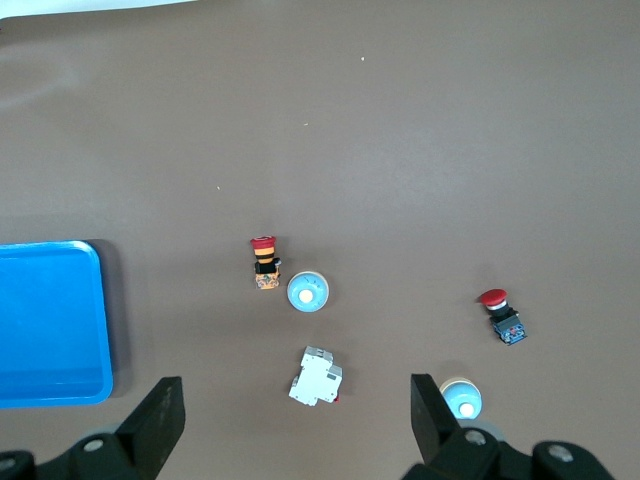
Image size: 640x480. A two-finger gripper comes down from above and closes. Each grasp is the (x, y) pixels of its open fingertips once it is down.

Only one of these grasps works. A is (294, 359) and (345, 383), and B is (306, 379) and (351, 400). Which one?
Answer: A

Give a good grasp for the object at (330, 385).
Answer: [[294, 365], [344, 385]]

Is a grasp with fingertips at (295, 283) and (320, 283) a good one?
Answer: No

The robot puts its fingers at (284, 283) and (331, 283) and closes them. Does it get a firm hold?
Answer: Yes

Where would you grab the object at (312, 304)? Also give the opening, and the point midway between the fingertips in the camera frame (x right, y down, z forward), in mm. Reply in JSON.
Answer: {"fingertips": [[307, 315], [310, 264]], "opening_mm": 80, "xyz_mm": [-21, 75, 603]}

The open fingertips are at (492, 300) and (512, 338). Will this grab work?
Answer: No

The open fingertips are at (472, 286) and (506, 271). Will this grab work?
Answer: No

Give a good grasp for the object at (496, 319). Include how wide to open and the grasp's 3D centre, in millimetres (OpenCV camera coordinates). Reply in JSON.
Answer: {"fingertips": [[482, 323], [519, 306]], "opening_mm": 60, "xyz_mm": [275, 113, 590]}

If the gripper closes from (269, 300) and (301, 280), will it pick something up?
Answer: No

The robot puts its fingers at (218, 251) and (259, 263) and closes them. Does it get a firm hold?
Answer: No

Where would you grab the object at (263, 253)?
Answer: [[250, 262], [288, 260]]

